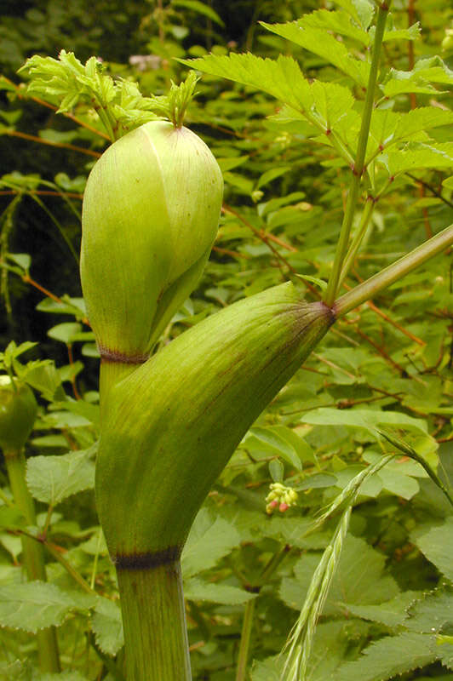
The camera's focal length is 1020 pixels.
the green flower bud at (146, 233) span across:
1.9 in.
est. length of the green flower bud at (146, 233):
3.5 in.
grip width for the swollen leaf sheath at (193, 415):
1.7 in.
the swollen leaf sheath at (193, 415) max extent:
4.3 in.
